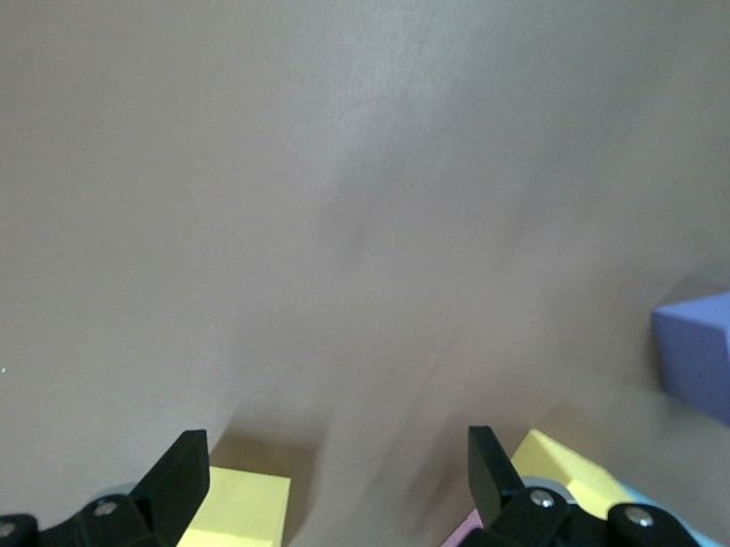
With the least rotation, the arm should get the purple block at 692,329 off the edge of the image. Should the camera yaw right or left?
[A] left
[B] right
A
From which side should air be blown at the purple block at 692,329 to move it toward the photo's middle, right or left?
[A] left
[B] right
B
